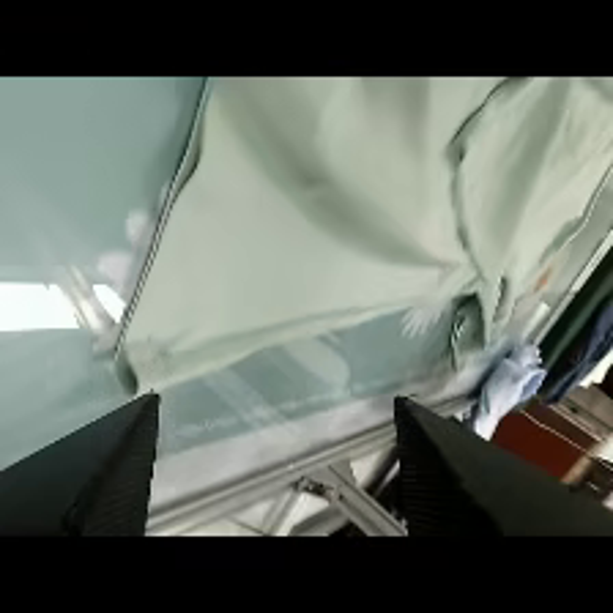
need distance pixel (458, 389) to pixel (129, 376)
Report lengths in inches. 23.1 in
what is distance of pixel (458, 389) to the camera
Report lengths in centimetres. 83.1 cm
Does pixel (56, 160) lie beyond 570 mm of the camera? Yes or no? No
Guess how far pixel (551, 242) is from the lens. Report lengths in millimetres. 743 mm
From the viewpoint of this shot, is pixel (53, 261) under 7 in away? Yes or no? No
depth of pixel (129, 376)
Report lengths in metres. 0.328 m
